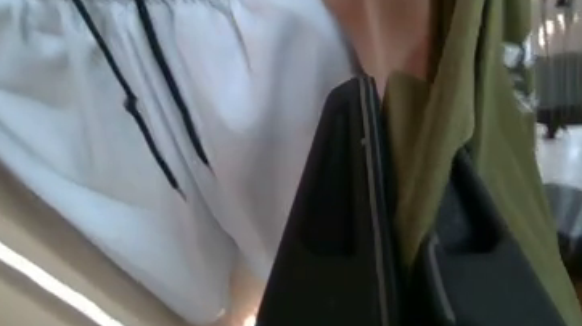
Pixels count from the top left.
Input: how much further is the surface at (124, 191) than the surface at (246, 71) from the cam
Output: 24.4 cm.
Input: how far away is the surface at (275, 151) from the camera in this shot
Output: 35.8 cm.
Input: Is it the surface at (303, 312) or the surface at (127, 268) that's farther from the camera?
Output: The surface at (127, 268).
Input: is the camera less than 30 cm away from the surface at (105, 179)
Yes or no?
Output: No.
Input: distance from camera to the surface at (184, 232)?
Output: 57.1 cm.
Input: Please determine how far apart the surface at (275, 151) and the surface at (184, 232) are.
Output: 24.8 cm.
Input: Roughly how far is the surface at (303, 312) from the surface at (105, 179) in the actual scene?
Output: 49.5 cm.
